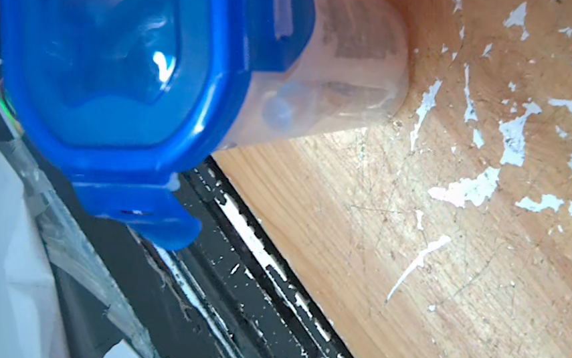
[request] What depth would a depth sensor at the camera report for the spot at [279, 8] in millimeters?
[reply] 107 millimeters
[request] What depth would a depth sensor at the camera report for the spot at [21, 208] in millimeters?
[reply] 413 millimeters
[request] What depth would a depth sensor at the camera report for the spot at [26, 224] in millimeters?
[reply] 410 millimeters
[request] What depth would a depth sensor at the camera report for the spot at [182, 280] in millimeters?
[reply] 338 millimeters
